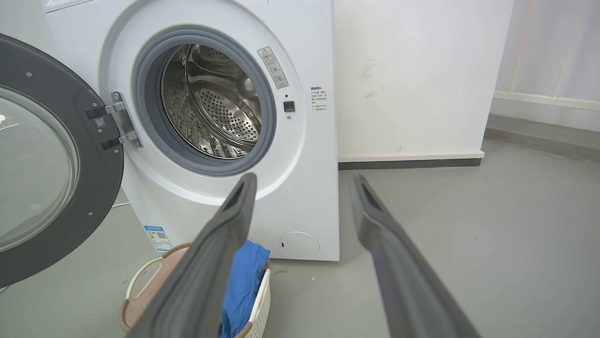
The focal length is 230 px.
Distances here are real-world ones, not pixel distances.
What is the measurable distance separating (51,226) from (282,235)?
508mm

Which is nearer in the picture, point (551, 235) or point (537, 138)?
point (551, 235)

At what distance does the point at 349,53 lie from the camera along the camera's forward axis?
947 millimetres

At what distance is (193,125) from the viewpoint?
85.1cm

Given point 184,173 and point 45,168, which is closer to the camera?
point 45,168

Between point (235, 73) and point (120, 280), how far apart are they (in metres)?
0.783

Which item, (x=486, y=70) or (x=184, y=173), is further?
(x=486, y=70)

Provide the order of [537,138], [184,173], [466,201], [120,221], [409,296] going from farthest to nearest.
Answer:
1. [537,138]
2. [120,221]
3. [466,201]
4. [184,173]
5. [409,296]

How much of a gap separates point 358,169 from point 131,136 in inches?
36.73

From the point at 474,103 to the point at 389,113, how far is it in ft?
1.138

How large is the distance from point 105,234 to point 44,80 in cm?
75.5

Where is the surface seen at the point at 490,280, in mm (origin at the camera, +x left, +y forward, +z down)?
(-514, 594, 302)

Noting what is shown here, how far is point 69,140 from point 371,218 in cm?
62.5

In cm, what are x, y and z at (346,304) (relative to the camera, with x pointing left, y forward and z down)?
(-12.6, 59.0, 35.2)

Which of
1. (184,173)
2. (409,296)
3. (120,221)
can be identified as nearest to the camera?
(409,296)

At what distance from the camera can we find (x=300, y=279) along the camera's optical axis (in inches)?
26.26

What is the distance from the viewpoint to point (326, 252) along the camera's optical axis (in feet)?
2.169

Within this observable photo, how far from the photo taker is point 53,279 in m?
0.748

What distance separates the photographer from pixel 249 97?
87.4 cm

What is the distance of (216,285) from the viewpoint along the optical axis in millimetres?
69

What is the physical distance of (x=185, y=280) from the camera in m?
0.063

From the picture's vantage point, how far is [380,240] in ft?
0.260

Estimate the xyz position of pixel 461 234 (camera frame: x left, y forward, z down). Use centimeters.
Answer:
(-53.5, 74.3, 21.9)
